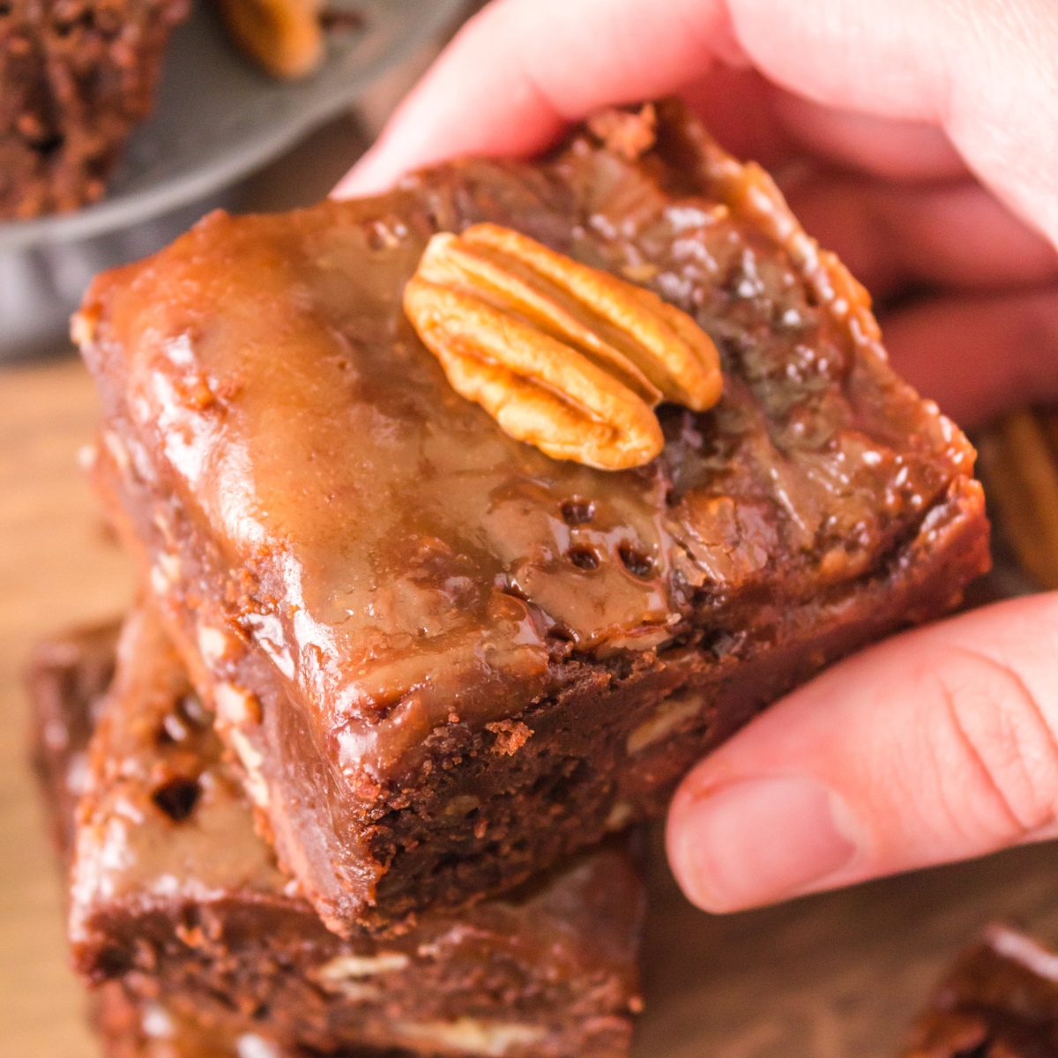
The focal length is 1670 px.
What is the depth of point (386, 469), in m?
0.136
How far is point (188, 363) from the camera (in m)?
0.140
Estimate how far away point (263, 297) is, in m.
0.143
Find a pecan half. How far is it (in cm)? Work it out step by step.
Position in the image: (556, 345)
Edges: (417, 275), (703, 408)
Apparent span = sqrt((703 - 417)**2 + (408 - 275)**2) = 315 px
Actual span ~ 2.7 cm
Distance = focal length * actual span / apparent span = 1670 * 2.7 / 315 = 14.3 cm
